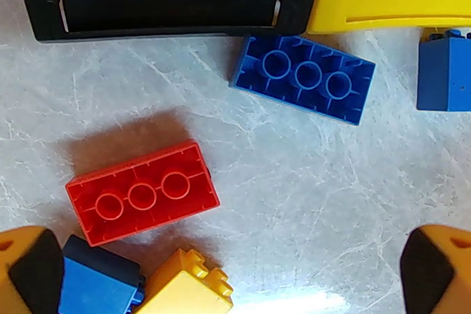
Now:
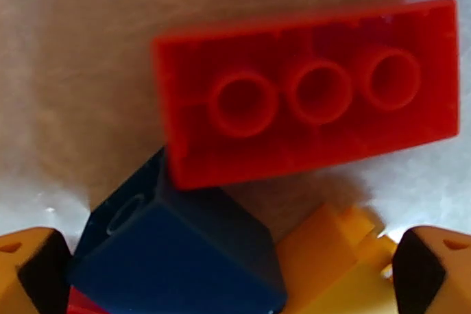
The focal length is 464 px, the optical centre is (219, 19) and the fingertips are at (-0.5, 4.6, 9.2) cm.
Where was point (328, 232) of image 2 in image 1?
[174, 262]
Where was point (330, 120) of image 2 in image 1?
[149, 208]
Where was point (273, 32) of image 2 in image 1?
[113, 174]
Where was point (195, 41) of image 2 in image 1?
[83, 182]
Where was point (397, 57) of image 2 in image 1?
[174, 175]
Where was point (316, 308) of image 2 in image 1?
[166, 296]
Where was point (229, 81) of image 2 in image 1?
[100, 197]
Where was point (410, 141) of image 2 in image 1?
[193, 212]
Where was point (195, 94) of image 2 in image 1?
[89, 206]
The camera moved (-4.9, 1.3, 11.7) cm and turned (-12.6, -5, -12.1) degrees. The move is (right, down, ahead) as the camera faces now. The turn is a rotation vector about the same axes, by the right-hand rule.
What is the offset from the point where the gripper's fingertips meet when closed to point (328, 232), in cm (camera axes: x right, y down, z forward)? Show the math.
Same point in image 1: (174, 262)
Lens distortion: too large to triangulate
Estimated depth ~ 10.2 cm
Right of the camera ~ 2.7 cm
Down from the camera ~ 5.2 cm
From the fingertips = (right, down, depth) - fingertips = (2.7, 5.2, 10.2) - (-0.5, 4.6, 9.2) = (3.2, 0.6, 1.0) cm
Is that point where the fingertips would close? maybe
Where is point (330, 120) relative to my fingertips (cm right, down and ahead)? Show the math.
Same point in image 1: (149, 208)
Lens distortion: too large to triangulate
Estimated depth ~ 9.1 cm
Right of the camera = (x - centre x) * depth / focal length = (330 - 219) * 9.1 / 464 = 2.2 cm
Down from the camera = (y - centre y) * depth / focal length = (120 - 19) * 9.1 / 464 = 2.0 cm
From the fingertips = (right, down, depth) - fingertips = (2.2, 2.0, 9.1) - (-0.5, 4.6, 9.2) = (2.7, -2.6, -0.1) cm
Is that point where the fingertips would close? no
